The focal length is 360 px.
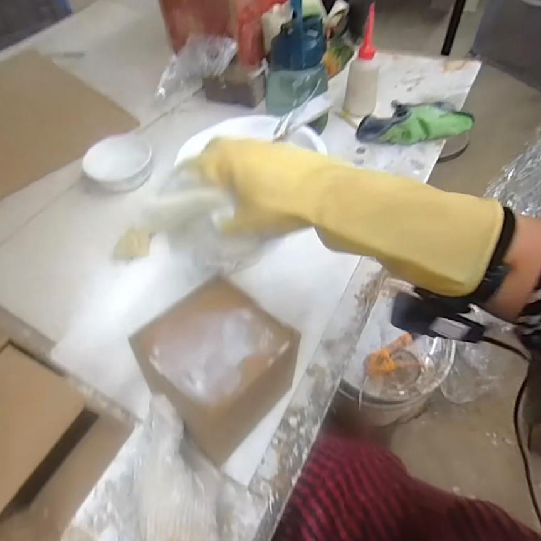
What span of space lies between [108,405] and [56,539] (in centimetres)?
12.5

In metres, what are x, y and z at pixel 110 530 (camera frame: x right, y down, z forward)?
(-0.153, 0.250, 0.355)

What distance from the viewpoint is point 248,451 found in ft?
1.247

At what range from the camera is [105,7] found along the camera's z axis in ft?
3.561

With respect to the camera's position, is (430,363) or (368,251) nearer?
(368,251)

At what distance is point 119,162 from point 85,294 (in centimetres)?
27.4

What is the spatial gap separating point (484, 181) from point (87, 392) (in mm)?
1530

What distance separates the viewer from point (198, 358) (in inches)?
12.62

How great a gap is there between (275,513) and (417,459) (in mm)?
796

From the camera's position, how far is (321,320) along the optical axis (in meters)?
0.467

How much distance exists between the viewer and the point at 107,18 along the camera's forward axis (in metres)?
1.054

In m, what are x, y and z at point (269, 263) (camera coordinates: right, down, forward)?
(-0.002, -0.010, 0.521)

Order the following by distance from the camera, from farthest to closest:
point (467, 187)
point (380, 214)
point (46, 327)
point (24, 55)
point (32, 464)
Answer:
1. point (467, 187)
2. point (24, 55)
3. point (46, 327)
4. point (32, 464)
5. point (380, 214)

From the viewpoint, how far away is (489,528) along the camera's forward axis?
0.387m

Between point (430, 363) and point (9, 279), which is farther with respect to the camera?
point (430, 363)

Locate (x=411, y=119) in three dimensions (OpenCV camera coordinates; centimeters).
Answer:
(24.0, -25.7, 61.4)

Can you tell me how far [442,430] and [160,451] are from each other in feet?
3.104

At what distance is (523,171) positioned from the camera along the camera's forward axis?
1.488 meters

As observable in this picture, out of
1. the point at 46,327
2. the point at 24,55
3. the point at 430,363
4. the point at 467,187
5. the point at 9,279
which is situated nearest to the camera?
the point at 46,327

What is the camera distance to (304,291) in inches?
19.48

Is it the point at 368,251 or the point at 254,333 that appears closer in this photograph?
the point at 368,251

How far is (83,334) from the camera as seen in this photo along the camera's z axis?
488 mm

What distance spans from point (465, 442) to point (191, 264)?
3.036 ft
